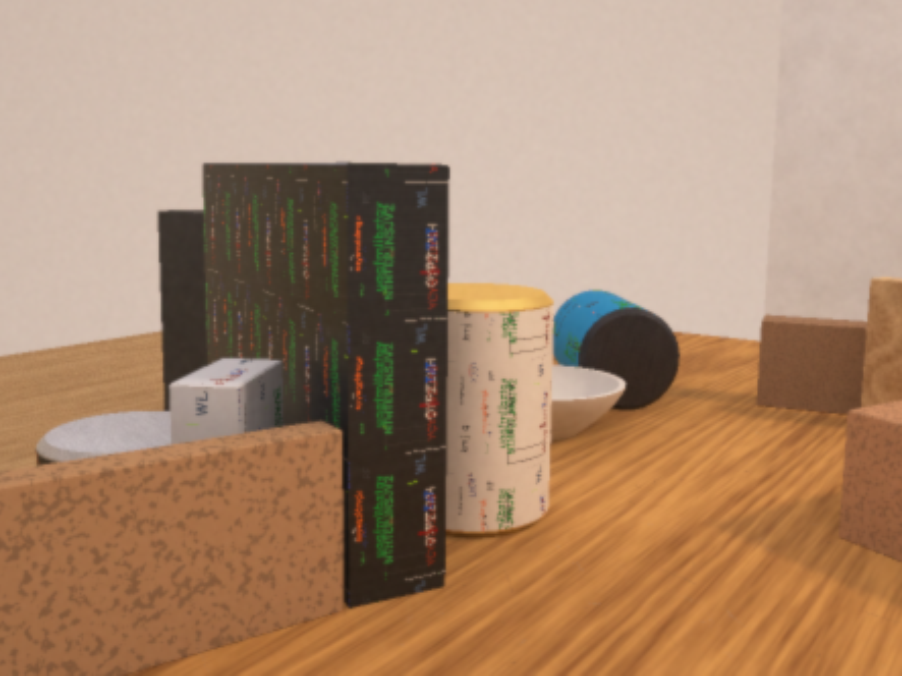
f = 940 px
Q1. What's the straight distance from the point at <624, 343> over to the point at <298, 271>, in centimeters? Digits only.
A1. 32.2

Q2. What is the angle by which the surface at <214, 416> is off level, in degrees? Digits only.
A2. 90

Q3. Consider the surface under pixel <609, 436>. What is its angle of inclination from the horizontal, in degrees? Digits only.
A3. 0

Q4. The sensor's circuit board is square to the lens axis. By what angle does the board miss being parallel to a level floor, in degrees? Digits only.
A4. 80

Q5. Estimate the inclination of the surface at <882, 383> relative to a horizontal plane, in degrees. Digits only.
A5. 90

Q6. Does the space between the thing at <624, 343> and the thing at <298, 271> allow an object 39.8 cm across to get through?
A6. No

